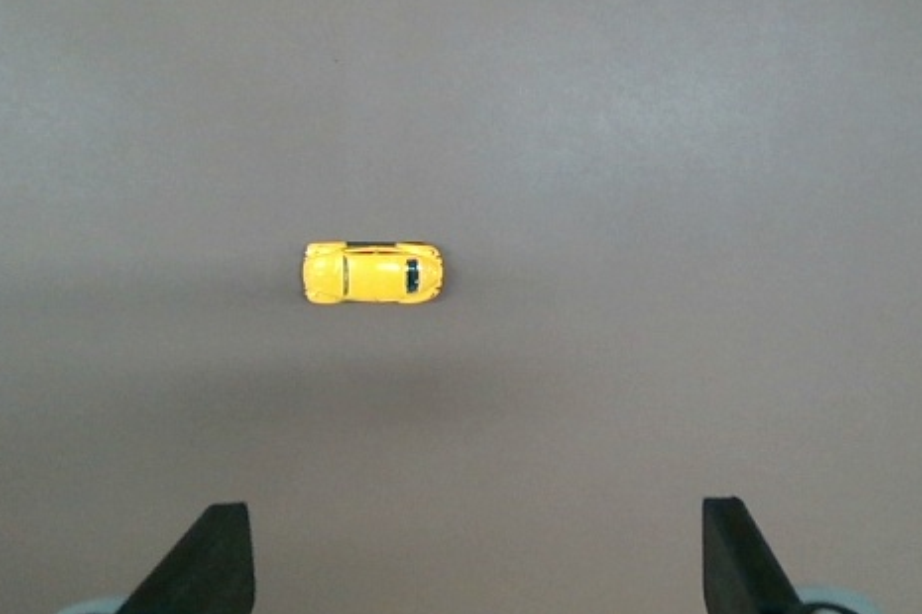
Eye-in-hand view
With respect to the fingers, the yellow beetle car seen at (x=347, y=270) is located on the left.
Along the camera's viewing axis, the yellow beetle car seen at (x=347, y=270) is 0.571 meters out.
